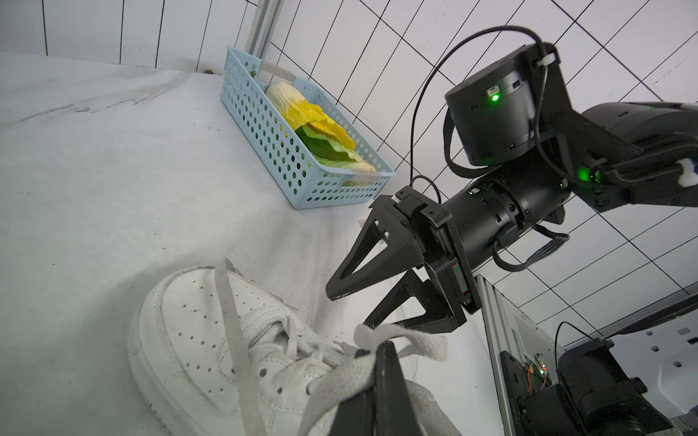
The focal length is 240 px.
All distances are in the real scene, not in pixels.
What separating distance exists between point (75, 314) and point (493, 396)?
44.8 cm

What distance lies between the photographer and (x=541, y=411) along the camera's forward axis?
1.065 feet

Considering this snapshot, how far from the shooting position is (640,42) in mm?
374

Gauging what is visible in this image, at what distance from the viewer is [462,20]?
0.426 metres

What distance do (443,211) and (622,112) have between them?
12.6 centimetres

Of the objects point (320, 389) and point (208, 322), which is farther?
point (208, 322)

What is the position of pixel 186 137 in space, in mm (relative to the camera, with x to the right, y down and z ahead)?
(-224, -99, 312)

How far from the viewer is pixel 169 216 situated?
232 millimetres

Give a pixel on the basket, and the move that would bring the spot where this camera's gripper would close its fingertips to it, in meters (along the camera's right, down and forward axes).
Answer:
[264,135], offset (-0.143, -0.167, 0.266)

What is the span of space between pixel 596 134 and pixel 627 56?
0.409 meters

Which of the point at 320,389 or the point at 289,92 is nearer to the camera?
the point at 320,389

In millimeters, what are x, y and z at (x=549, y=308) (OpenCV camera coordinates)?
(438, 195, 571)

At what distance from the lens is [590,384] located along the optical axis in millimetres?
286

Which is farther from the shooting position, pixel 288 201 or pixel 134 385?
pixel 288 201

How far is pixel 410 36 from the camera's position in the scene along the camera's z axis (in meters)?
0.457

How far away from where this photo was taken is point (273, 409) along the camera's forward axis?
0.418ft

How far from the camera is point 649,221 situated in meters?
0.453
